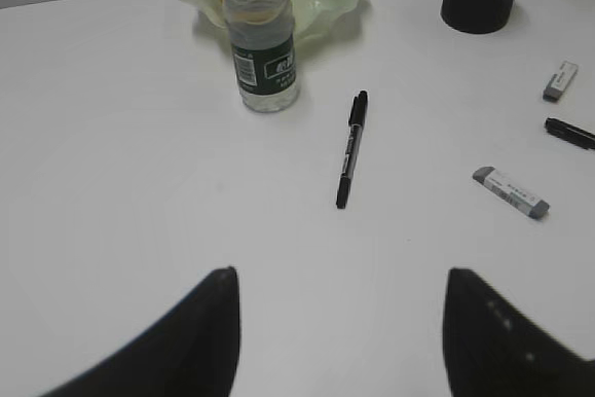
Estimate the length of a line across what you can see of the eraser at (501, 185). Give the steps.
Actual span ≈ 6.5 cm
Endpoints: (478, 169), (545, 215)
Span in pixels = √((545 - 478)² + (215 - 169)²) = 81 px
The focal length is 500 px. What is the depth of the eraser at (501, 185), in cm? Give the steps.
Depth = focal length · actual span / span in pixels = 500 · 6.5 / 81 = 40.1 cm
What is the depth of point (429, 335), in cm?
35.2
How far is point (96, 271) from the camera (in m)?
0.395
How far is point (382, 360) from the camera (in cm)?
34.2
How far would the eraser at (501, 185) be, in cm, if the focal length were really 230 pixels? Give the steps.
Depth = focal length · actual span / span in pixels = 230 · 6.5 / 81 = 18.5 cm
